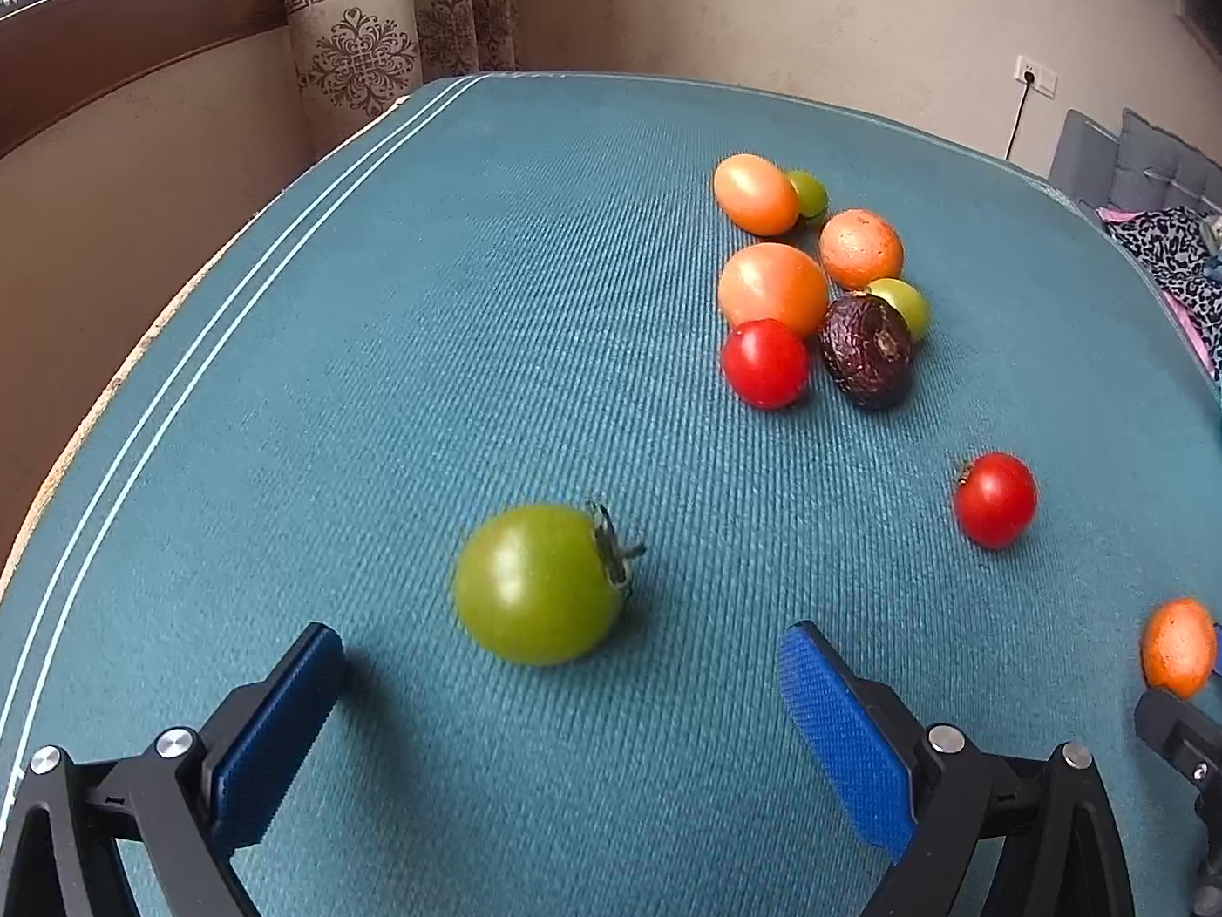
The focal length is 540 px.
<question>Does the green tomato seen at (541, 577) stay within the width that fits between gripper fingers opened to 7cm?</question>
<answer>yes</answer>
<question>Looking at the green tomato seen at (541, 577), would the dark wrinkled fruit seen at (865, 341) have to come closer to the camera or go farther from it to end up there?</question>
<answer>closer</answer>
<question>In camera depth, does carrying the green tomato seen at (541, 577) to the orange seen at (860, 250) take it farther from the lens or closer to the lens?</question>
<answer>farther</answer>
